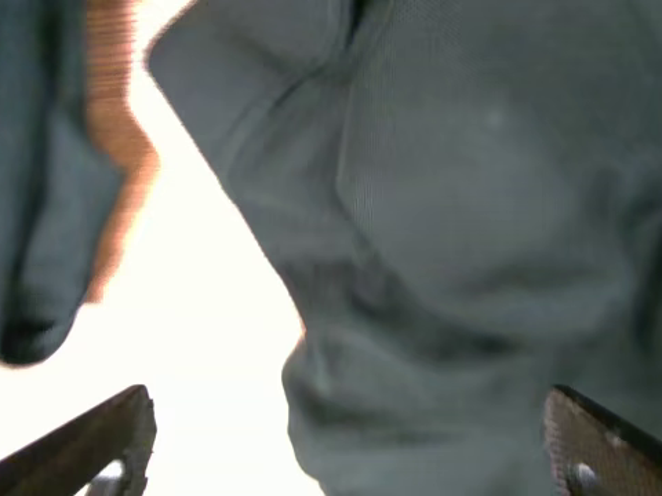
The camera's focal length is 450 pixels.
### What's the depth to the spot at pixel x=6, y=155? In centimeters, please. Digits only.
16.9

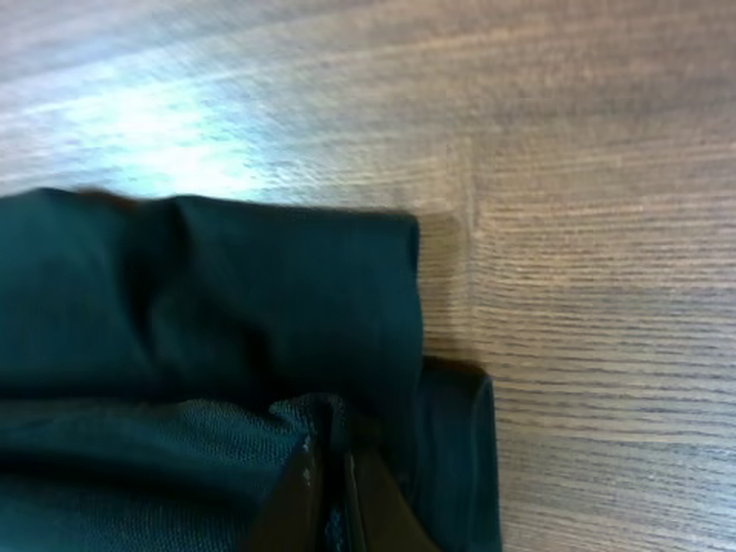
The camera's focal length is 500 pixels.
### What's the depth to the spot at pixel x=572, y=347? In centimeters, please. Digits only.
16.3

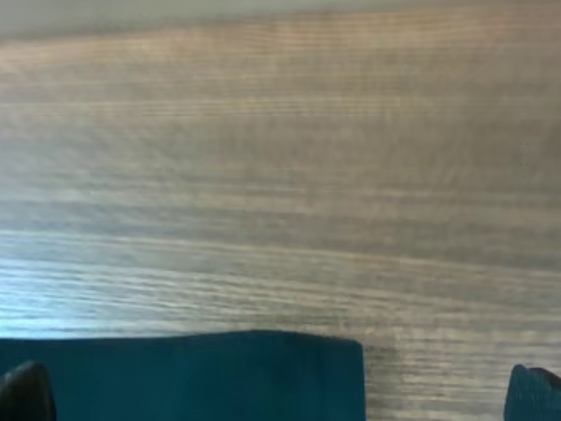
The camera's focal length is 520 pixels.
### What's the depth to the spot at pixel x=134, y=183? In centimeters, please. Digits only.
22.1

